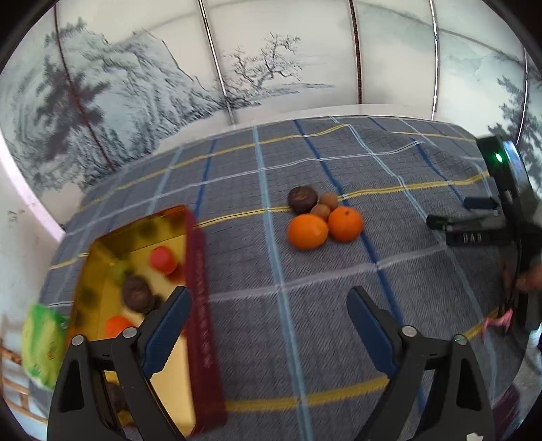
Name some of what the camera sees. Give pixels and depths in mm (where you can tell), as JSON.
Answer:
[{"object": "green packet", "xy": [42, 343]}, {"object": "tin", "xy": [200, 292], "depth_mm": 182}, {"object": "red fruit", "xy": [163, 260], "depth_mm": 213}, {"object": "dark round fruit", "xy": [302, 199], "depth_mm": 246}]

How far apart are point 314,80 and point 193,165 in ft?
1.718

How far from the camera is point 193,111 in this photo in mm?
587

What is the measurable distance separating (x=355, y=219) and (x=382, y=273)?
62 millimetres

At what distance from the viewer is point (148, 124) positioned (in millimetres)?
558

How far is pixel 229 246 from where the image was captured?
0.795 ft

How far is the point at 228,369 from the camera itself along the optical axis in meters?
0.150

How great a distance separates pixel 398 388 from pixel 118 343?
0.318 feet

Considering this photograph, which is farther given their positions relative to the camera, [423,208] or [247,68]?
[247,68]

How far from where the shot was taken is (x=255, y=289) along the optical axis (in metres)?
0.200

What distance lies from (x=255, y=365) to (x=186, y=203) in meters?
0.261

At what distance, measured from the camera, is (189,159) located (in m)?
0.437

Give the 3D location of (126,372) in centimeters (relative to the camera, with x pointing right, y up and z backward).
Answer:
(-4.6, -4.6, -4.4)

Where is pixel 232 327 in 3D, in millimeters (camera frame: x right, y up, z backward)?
(-34, -89, -176)

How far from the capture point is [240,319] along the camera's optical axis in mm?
180

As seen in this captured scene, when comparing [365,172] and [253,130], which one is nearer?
[365,172]

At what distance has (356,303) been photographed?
3.64 inches

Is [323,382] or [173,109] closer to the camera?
[323,382]
